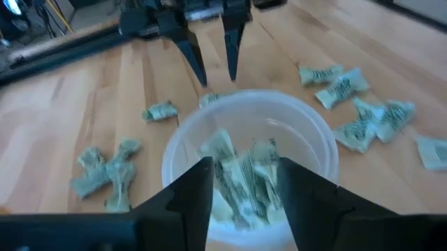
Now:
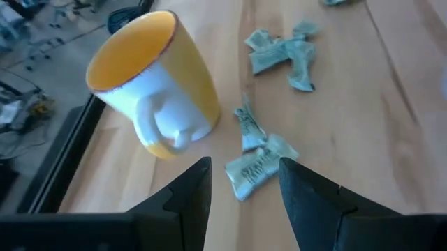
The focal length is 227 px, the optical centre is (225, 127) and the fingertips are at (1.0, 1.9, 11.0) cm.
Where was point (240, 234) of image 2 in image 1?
out of view
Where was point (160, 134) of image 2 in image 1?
out of view
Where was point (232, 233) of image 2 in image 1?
out of view
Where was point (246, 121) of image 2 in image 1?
out of view
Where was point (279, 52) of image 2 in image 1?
[101, 176]
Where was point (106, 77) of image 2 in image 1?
out of view
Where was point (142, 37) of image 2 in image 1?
out of view
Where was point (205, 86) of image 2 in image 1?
out of view
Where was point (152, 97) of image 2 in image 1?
out of view
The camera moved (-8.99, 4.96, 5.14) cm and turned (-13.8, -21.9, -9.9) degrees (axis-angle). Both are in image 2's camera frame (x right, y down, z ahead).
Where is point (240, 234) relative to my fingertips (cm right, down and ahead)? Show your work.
Match in image 1: out of view, so can't triangulate
Estimated depth ≈ 16.8 cm
Right of the camera = (x − centre x) × depth ÷ focal length = (240 − 225) × 16.8 ÷ 227 = 1.1 cm
Down from the camera = (y − centre y) × depth ÷ focal length = (234 − 127) × 16.8 ÷ 227 = 7.9 cm
Offset = (right, down, depth) − fingertips = (1.1, 7.9, 16.8) − (1.0, 1.9, 11.0) = (0.1, 6.0, 5.8) cm
Would closing now pinch that exact spot? no
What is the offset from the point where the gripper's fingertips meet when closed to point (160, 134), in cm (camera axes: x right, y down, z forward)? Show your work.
Match in image 1: out of view, so can't triangulate
Estimated depth ≈ 15.4 cm
Right of the camera = (x − centre x) × depth ÷ focal length = (160 − 225) × 15.4 ÷ 227 = -4.4 cm
Down from the camera = (y − centre y) × depth ÷ focal length = (134 − 127) × 15.4 ÷ 227 = 0.5 cm
Offset = (right, down, depth) − fingertips = (-4.4, 0.5, 15.4) − (1.0, 1.9, 11.0) = (-5.4, -1.4, 4.4) cm
Would closing now pinch that exact spot? no
